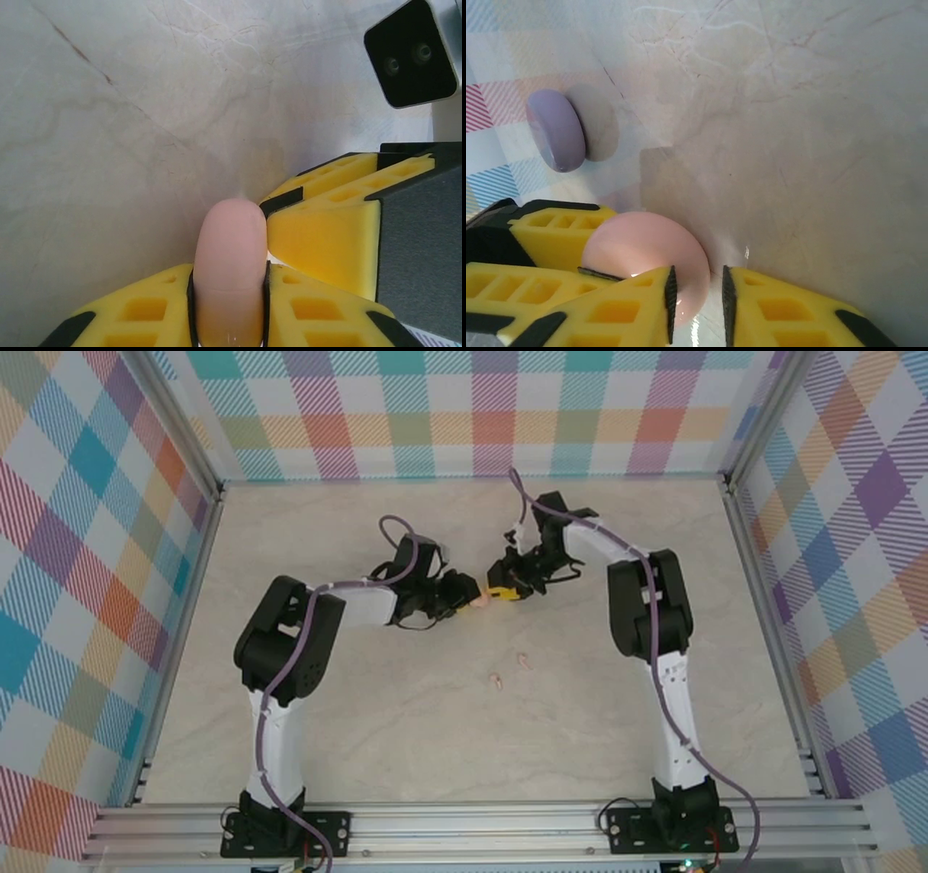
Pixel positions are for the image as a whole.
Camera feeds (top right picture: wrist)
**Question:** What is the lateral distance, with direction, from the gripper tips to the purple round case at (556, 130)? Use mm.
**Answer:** left by 74 millimeters

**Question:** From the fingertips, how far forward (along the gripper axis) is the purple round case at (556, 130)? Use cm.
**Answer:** 7.6 centimeters

